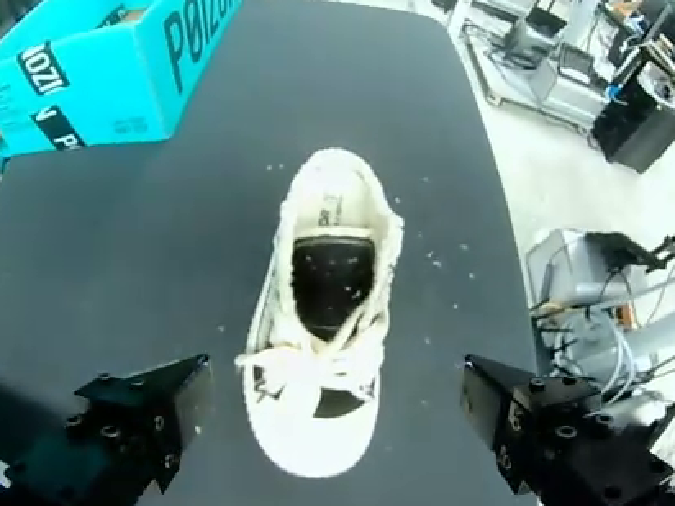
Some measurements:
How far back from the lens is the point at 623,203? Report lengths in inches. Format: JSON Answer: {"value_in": 62.6}
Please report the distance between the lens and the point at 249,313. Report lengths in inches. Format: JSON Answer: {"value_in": 11.0}
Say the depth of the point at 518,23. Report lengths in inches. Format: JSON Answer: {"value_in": 66.9}
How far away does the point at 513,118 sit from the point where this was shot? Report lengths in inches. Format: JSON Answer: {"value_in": 66.4}
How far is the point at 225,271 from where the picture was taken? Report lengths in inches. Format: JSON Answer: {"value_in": 11.5}
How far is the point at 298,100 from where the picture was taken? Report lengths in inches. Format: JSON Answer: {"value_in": 15.8}
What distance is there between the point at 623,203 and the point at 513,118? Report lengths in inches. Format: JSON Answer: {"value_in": 35.6}
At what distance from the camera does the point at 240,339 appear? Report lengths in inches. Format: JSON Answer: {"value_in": 10.6}
